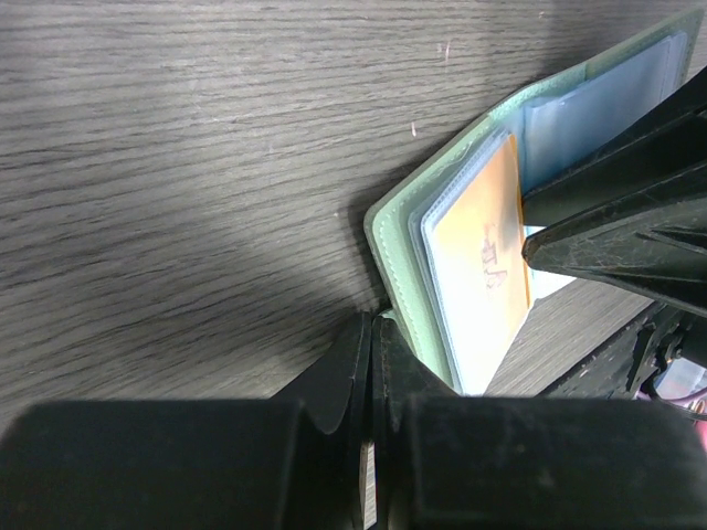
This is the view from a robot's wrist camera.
The green cover @ (393, 248) sits 14 centimetres from the camera.
In the comparison between the spot at pixel (703, 269) and the spot at pixel (644, 448), the closer to the camera is the spot at pixel (644, 448).
The estimated depth of the orange card @ (478, 260) from the camera is 16 centimetres.
The camera is separated from the spot at pixel (382, 197) by 13 centimetres.
